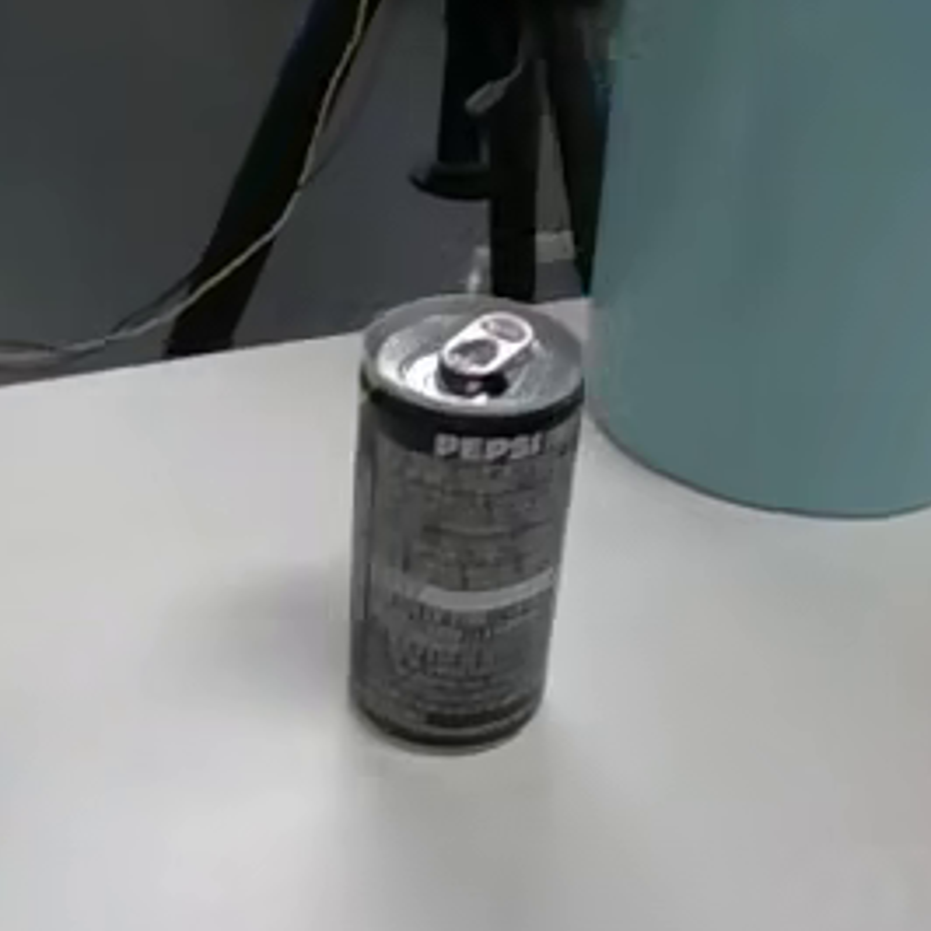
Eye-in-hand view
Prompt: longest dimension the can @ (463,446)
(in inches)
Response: about 4 in

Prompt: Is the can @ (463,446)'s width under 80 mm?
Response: yes

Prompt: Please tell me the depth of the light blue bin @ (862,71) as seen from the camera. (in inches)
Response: about 15 in

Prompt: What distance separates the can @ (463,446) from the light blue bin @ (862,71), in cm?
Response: about 16 cm

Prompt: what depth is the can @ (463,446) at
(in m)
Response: about 0.30 m

